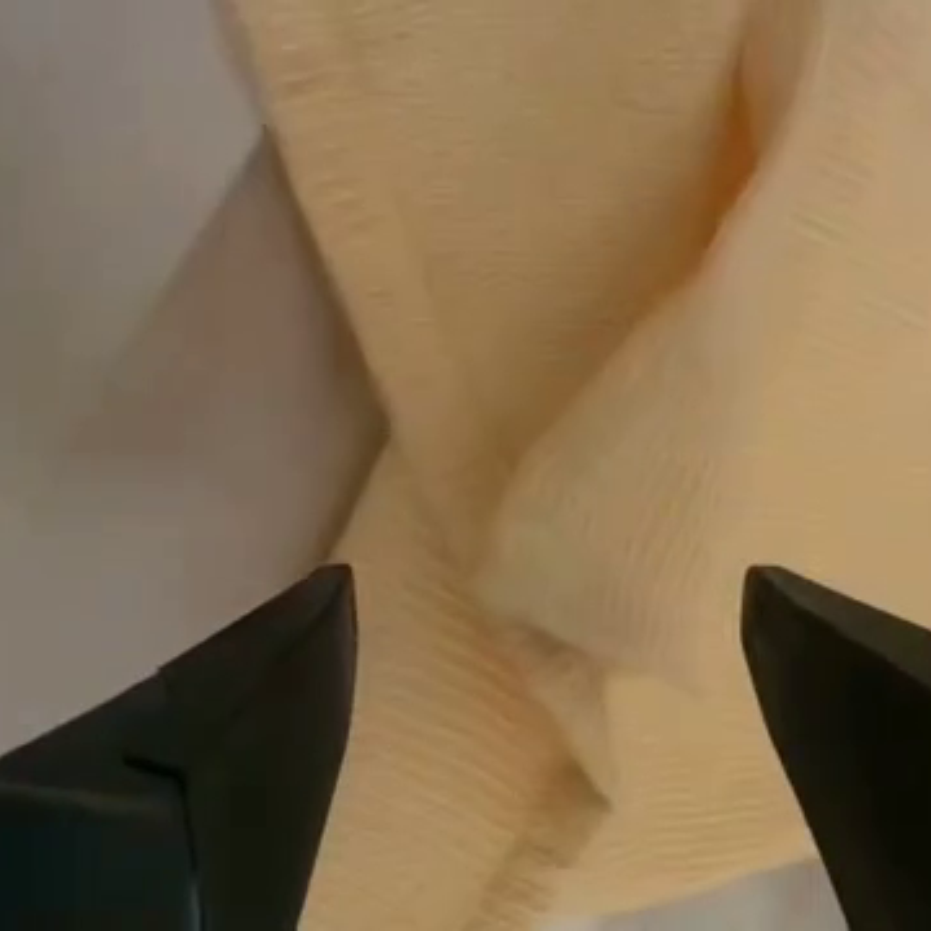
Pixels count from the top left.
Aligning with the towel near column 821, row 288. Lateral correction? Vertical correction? Right 6.6 centimeters, up 3.1 centimeters.
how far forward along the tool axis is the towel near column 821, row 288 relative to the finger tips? Around 9.4 centimeters.
